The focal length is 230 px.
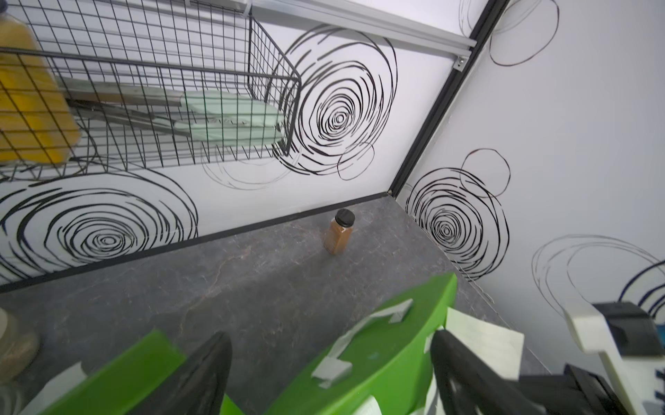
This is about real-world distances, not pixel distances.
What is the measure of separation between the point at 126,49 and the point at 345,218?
1.332 ft

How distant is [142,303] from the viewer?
15.48 inches

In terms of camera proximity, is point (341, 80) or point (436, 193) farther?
point (436, 193)

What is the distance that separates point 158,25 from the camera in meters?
0.268

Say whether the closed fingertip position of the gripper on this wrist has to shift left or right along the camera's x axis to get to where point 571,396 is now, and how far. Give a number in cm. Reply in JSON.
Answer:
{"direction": "right", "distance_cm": 21.3}

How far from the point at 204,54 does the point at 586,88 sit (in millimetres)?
647

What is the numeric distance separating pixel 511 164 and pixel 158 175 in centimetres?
74.0

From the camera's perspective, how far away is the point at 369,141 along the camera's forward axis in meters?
0.621

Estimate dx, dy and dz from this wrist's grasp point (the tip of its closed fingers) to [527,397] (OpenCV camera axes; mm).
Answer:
(184, 114, 121)

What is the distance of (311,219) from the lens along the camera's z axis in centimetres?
62.2

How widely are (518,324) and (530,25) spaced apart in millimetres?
641

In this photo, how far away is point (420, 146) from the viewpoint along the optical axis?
0.711m

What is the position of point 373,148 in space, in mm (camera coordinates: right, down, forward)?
(119, -160, 645)

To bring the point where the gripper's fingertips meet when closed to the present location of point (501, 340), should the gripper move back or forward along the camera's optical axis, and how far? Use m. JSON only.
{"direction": "forward", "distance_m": 0.141}

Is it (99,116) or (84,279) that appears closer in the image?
(99,116)

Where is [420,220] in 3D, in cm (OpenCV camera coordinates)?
(30.4, 3.5, 78.2)

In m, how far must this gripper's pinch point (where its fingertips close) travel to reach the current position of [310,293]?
0.405

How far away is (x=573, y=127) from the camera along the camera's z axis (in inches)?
17.70

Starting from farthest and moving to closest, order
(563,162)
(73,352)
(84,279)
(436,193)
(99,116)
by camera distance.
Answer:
(436,193) > (563,162) > (84,279) > (73,352) > (99,116)

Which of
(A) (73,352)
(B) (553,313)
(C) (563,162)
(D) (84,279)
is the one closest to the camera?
(A) (73,352)

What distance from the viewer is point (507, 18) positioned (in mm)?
502

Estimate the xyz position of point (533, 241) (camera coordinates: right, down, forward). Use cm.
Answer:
(46.7, 6.8, 53.4)

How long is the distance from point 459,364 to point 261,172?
1.621 feet

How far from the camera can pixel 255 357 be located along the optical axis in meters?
0.384

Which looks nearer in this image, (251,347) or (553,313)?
(251,347)

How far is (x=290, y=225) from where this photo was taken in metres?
0.587

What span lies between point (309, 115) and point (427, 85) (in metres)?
0.329
